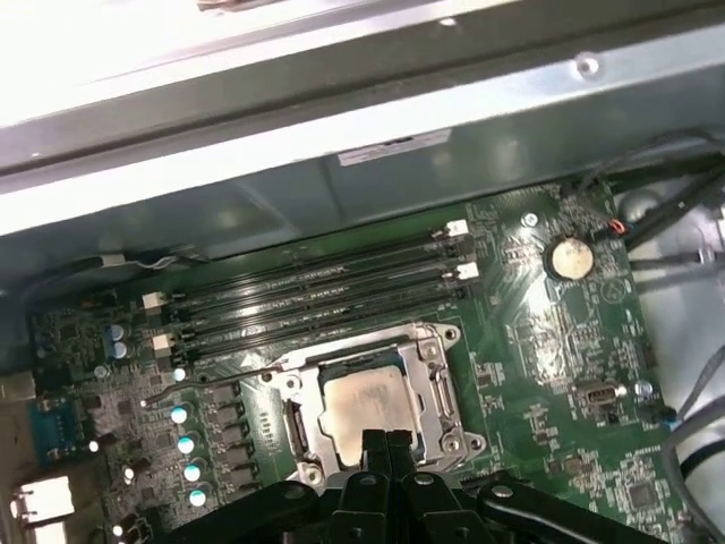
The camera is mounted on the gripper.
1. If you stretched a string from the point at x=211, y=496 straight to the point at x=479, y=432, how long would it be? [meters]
0.138 meters
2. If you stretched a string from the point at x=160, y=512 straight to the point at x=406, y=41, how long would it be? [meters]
0.242 meters
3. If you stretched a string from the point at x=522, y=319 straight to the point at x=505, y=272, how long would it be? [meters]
0.025 meters
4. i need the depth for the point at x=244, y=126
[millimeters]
78 millimeters
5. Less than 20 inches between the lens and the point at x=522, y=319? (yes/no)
Yes
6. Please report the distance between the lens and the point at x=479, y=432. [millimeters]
223 millimeters
